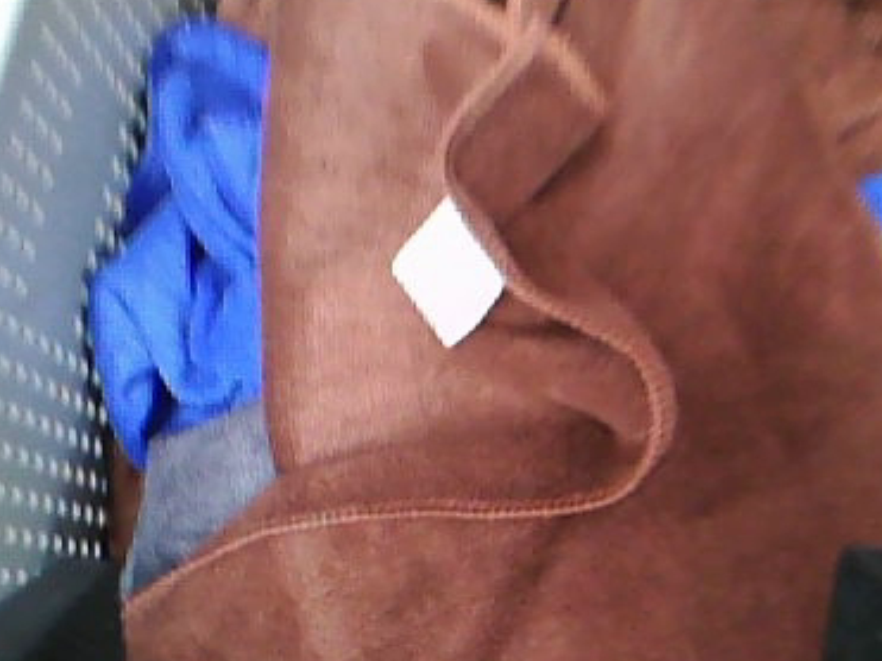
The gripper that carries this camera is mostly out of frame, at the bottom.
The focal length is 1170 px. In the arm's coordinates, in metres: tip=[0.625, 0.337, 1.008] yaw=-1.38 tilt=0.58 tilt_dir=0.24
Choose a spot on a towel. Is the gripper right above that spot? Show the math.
Towel: pixel (524, 524)
Where the gripper would land: (475, 611)
Offset right in the image: about 0.012 m
Offset up in the image: about 0.020 m
Image right, in the arm's axes = (cos(yaw), sin(yaw)) = (cos(-1.38), sin(-1.38)) = (0.190, -0.982)
Image up, in the arm's axes = (-sin(yaw), cos(yaw)) = (0.982, 0.190)
Move = offset right * image right + offset up * image up = 0.012 * (0.190, -0.982) + 0.020 * (0.982, 0.190) = (0.022, -0.008) m
Target = tip + move = (0.625, 0.337) + (0.022, -0.008) = (0.647, 0.329) m
Distance to move = sqrt(0.022^2 + (-0.008)^2) = 0.023 m
Lined up (within 0.02 m)? 0.023 >= 0.02, so no
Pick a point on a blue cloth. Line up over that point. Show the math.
Blue cloth: pixel (191, 267)
Where the gripper would land: (475, 611)
Offset right in the image: about -0.087 m
Offset up in the image: about 0.099 m
Image right, in the arm's axes = (cos(yaw), sin(yaw)) = (cos(-1.38), sin(-1.38)) = (0.190, -0.982)
Image up, in the arm's axes = (-sin(yaw), cos(yaw)) = (0.982, 0.190)
Move = offset right * image right + offset up * image up = -0.087 * (0.190, -0.982) + 0.099 * (0.982, 0.190) = (0.081, 0.104) m
Target = tip + move = (0.625, 0.337) + (0.081, 0.104) = (0.706, 0.441) m
Distance to move = sqrt(0.081^2 + 0.104^2) = 0.132 m
Lined up before moving (within 0.02 m)? 0.132 >= 0.02, so no
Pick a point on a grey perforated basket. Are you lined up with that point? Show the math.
Grey perforated basket: pixel (1, 288)
Where the gripper would land: (475, 611)
Offset right in the image: about -0.117 m
Offset up in the image: about 0.076 m
Image right, in the arm's axes = (cos(yaw), sin(yaw)) = (cos(-1.38), sin(-1.38)) = (0.190, -0.982)
Image up, in the arm's axes = (-sin(yaw), cos(yaw)) = (0.982, 0.190)
Move = offset right * image right + offset up * image up = -0.117 * (0.190, -0.982) + 0.076 * (0.982, 0.190) = (0.052, 0.129) m
Target = tip + move = (0.625, 0.337) + (0.052, 0.129) = (0.677, 0.466) m
Distance to move = sqrt(0.052^2 + 0.129^2) = 0.139 m
Lined up (within 0.02 m)? 0.139 >= 0.02, so no
